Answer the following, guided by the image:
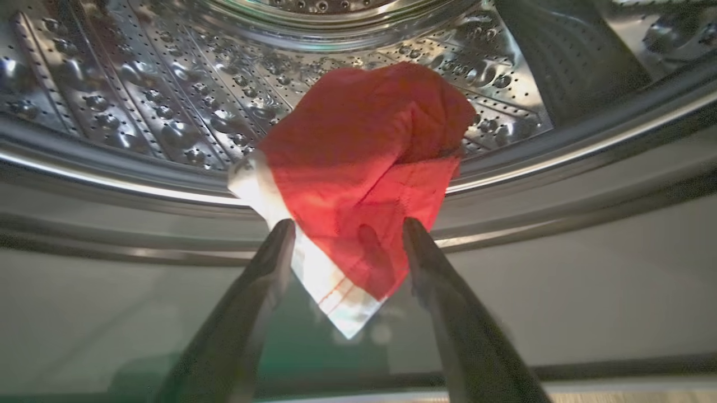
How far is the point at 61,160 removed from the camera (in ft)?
0.377

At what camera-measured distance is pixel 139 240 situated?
122 millimetres

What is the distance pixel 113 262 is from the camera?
0.371 ft

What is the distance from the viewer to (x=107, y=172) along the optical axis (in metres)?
0.126

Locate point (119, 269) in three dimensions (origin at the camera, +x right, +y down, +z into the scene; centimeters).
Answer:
(-10.1, 3.3, 11.4)

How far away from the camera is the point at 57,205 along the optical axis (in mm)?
107

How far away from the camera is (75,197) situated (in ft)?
0.371

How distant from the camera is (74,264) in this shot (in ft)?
0.342

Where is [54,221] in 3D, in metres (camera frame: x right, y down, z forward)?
(-0.120, 0.012, 0.103)

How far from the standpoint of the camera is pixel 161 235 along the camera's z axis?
0.128 meters

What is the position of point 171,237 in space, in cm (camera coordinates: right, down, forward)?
(-8.9, 2.1, 13.0)

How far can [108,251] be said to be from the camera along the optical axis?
113mm
